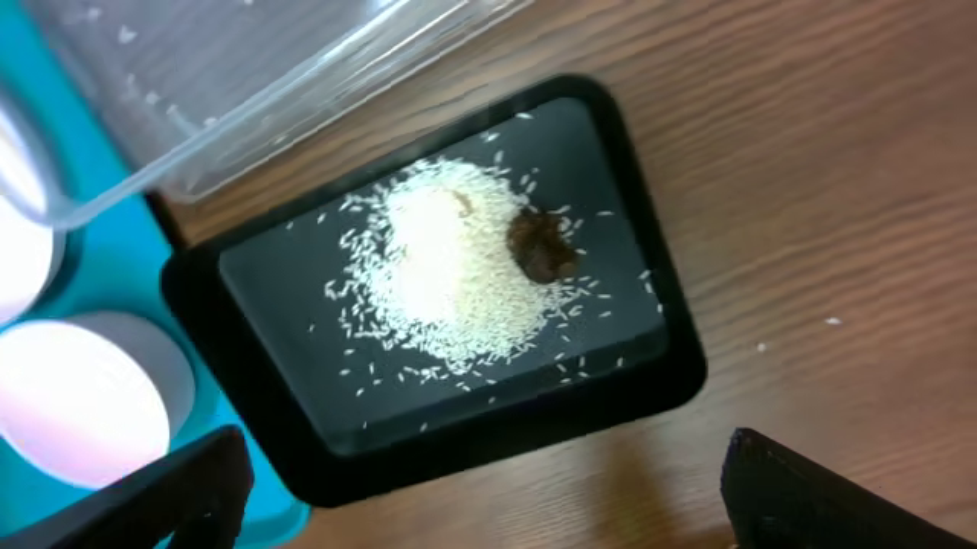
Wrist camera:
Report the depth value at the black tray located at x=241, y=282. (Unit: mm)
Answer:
Around 317 millimeters.
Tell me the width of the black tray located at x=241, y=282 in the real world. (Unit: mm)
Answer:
Approximately 193 millimeters.
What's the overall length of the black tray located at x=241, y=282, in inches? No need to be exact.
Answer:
around 11 inches
